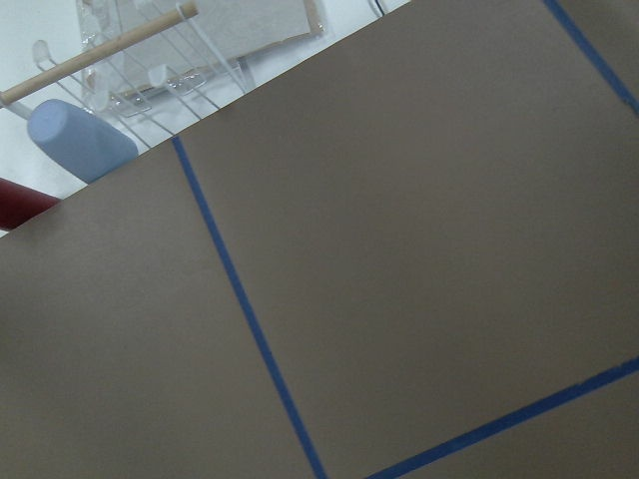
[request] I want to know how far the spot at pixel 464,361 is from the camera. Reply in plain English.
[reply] Seen from the camera, the spot at pixel 464,361 lies at a depth of 14.7 inches.
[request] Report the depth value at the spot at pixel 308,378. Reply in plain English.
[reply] The camera's distance to the spot at pixel 308,378 comes out to 16.0 inches.
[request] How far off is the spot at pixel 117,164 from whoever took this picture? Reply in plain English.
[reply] As far as I can tell, the spot at pixel 117,164 is 19.2 inches from the camera.
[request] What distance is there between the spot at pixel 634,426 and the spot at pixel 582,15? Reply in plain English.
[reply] The actual distance between the spot at pixel 634,426 and the spot at pixel 582,15 is close to 13.2 inches.
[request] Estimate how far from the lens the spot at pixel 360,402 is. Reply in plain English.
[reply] From the viewpoint of this photo, the spot at pixel 360,402 is 15.3 inches away.
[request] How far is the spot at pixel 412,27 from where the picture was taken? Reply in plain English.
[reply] The estimated depth of the spot at pixel 412,27 from the camera is 17.2 inches.
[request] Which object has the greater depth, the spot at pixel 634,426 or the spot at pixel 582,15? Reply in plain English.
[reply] Ranking the spot at pixel 634,426 and the spot at pixel 582,15 by depth, the farther comes out as the spot at pixel 582,15.
